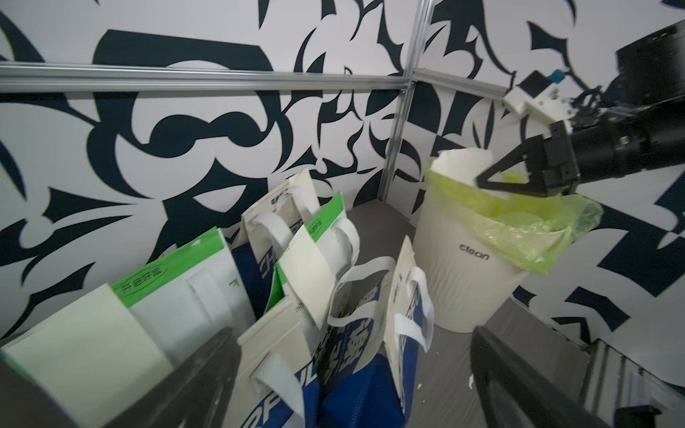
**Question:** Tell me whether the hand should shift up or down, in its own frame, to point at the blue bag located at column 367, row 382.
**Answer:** down

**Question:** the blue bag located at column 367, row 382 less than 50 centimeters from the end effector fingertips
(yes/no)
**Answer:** yes

